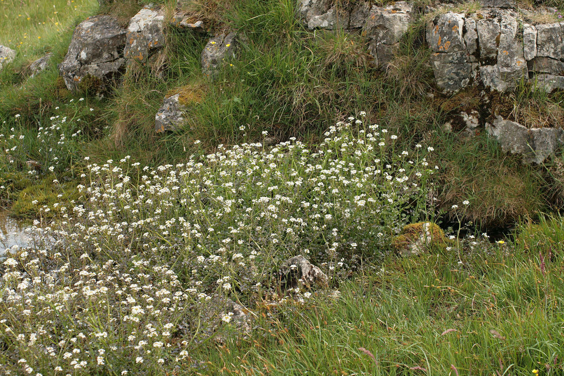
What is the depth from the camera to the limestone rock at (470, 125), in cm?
570.3
